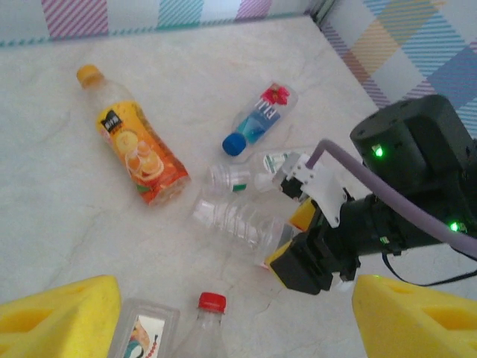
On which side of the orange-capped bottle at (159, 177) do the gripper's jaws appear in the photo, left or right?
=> right
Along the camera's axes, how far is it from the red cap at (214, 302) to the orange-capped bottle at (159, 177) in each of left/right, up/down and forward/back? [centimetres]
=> 6.4 to the left, 13.4 up, 2.4 forward
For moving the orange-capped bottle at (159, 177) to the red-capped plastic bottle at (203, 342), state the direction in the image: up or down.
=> down
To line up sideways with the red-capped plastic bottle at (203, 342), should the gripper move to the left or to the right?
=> left
